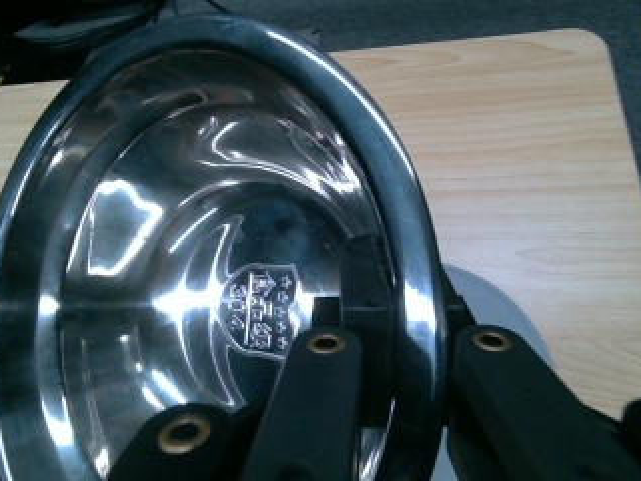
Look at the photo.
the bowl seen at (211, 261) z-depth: 169 mm
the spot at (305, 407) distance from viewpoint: 57 mm
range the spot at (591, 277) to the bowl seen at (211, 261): 221 mm
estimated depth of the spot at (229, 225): 167 mm
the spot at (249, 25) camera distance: 96 mm
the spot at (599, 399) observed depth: 227 mm
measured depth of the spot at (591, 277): 252 mm
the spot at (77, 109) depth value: 137 mm
